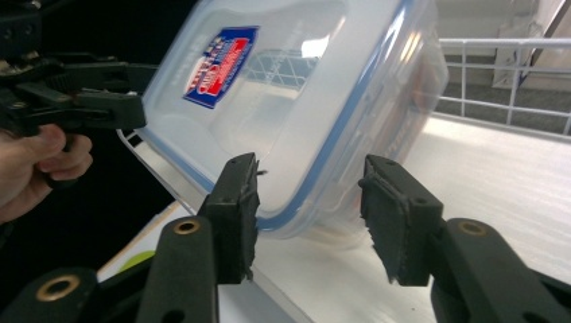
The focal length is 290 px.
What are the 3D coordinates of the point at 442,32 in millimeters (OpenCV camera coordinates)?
(795, -648, 1468)

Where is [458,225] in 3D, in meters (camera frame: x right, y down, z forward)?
(0.040, 0.015, 0.066)

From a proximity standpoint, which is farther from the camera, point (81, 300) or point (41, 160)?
point (41, 160)

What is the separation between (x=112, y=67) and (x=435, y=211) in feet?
0.94

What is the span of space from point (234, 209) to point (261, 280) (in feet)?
1.07

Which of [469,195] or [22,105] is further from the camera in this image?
[469,195]

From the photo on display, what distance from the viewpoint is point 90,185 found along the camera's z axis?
3.723 feet

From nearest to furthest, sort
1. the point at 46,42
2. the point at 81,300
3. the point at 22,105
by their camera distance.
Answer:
1. the point at 81,300
2. the point at 22,105
3. the point at 46,42

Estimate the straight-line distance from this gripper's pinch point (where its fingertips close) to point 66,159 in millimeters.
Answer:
258

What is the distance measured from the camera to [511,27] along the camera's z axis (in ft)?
3.96

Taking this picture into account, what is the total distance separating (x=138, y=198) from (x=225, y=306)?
3.520 ft

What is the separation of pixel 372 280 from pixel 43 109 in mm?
326

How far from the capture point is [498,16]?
1257mm

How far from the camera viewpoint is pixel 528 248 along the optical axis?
0.29 metres

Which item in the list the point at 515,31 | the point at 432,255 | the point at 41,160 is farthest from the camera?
the point at 515,31

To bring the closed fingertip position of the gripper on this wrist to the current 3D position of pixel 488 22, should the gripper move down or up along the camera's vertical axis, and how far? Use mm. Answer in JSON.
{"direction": "up", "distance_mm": 629}

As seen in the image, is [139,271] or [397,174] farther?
[397,174]

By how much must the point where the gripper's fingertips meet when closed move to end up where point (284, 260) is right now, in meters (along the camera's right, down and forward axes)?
(-0.009, 0.120, 0.260)

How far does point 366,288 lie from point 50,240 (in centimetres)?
126.0

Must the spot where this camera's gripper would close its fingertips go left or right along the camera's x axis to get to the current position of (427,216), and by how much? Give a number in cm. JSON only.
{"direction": "right", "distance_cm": 2.5}

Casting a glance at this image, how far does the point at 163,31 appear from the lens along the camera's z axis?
3.612 ft

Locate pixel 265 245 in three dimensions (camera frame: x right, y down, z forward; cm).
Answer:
(-2.6, 11.5, 40.0)

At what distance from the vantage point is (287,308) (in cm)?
32.9

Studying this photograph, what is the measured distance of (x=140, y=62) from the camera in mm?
1086

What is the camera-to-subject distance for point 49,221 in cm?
107.1

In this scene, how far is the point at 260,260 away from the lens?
1.264 ft
